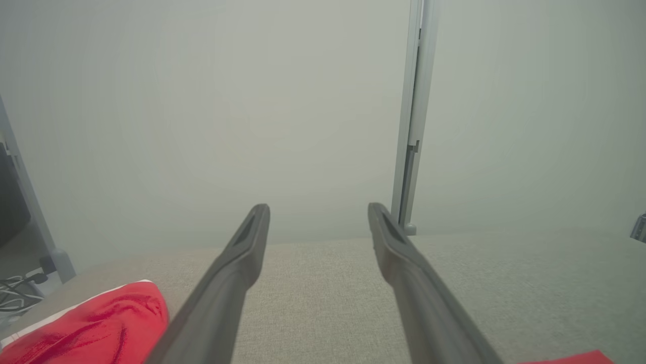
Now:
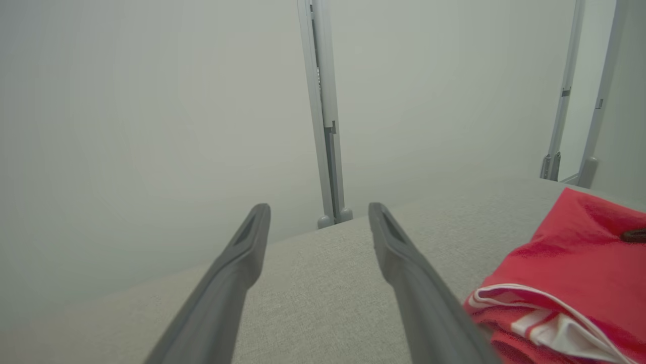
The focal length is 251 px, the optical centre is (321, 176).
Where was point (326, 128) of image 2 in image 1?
[409, 146]
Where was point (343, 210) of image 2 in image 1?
[407, 225]
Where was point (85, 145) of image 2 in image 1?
[216, 127]
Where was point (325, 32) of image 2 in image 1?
[427, 58]
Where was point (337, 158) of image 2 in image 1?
[413, 176]
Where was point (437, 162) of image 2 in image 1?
[515, 199]
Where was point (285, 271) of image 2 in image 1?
[366, 264]
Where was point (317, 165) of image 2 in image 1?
[393, 178]
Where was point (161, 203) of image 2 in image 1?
[259, 184]
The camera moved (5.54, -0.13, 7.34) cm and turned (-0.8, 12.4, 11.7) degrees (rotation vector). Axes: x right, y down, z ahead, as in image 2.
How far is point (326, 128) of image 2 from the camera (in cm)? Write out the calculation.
Match in image 1: (409, 146)
Lens distortion: small
Without the rotation = (409, 146) rotated by (0.8, -12.4, -11.7) degrees = (344, 133)
Shift in x = 344 - 326 = 18 px
Pixels from centre = 344 - 321 = 23 px
Depth = (focal length × move right - pixels from centre × move ahead) / shift = (251 × 5.54 - 23 × 7.34) / 18 = (1390.54 - 168.82) / 18 = 1221.72 / 18 = 67.9 cm
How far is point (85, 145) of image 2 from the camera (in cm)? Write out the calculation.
Match in image 1: (216, 127)
Lens distortion: too large to triangulate
Depth by eye ≈ 47.1 cm
